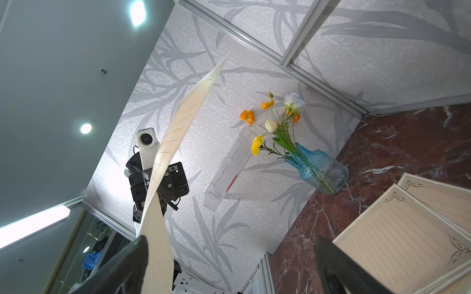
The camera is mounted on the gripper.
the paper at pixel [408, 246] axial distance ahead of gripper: 14.9 cm
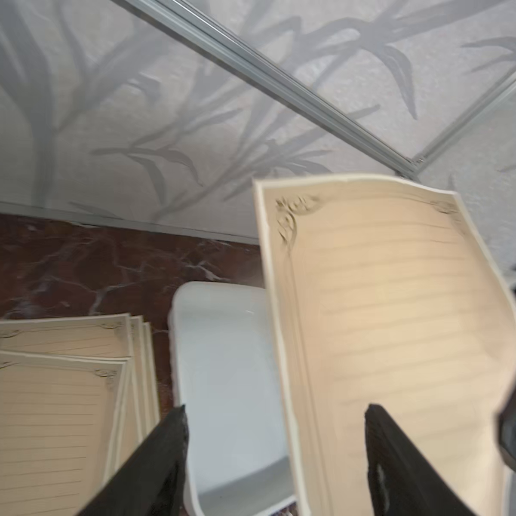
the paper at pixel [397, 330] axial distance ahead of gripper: 7.5 cm
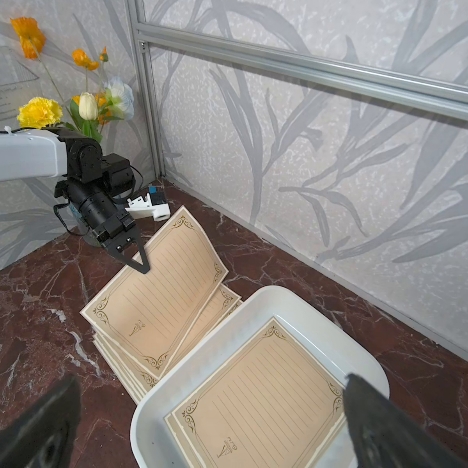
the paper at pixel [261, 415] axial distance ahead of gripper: 20.3 cm
